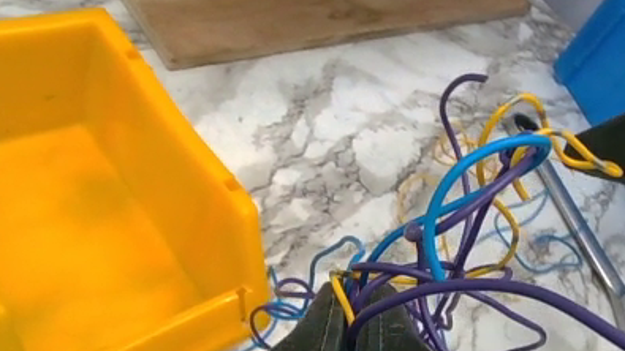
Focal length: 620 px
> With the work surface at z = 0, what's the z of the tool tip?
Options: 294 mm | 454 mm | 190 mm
190 mm
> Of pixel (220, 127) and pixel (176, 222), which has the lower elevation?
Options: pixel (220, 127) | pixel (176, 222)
pixel (220, 127)
